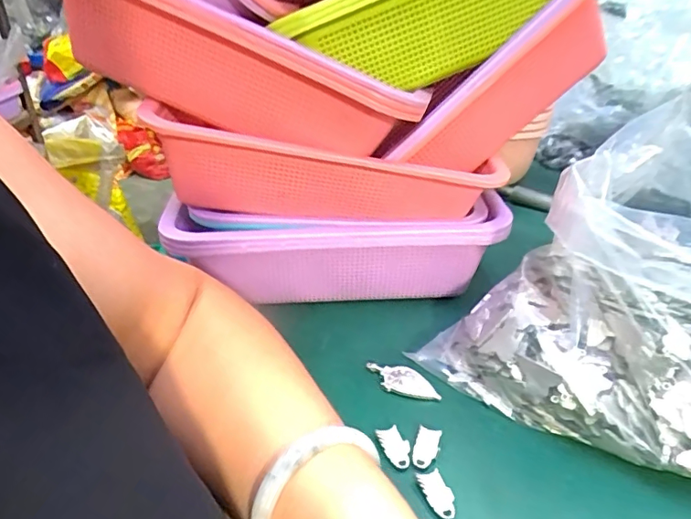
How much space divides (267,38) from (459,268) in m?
0.244

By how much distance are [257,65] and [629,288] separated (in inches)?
11.42

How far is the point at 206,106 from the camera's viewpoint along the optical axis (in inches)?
15.71

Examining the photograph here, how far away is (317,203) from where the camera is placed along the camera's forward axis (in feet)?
1.407

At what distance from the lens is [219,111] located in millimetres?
398

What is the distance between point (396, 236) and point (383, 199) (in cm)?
3.3

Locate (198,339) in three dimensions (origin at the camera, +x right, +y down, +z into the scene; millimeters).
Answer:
(-76, 41, 266)

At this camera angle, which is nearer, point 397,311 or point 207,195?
point 207,195

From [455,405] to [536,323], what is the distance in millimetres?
83

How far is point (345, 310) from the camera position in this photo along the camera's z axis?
1.569 ft

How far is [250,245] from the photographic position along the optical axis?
0.413 metres

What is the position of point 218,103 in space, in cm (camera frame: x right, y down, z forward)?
(-9.7, -12.0, 39.4)

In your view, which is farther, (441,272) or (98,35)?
(441,272)

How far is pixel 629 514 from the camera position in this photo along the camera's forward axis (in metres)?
0.302

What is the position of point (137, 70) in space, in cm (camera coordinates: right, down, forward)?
(-15.8, -14.4, 39.1)

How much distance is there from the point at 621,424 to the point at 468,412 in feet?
0.323

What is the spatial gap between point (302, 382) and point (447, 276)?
0.750 ft

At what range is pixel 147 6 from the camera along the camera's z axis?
356 millimetres

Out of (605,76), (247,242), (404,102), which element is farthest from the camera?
(605,76)

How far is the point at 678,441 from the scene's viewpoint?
29.7 centimetres

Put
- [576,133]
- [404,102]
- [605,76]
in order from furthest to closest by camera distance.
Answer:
[605,76] > [576,133] > [404,102]

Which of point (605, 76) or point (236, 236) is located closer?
point (236, 236)

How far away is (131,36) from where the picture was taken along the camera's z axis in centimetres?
37.5
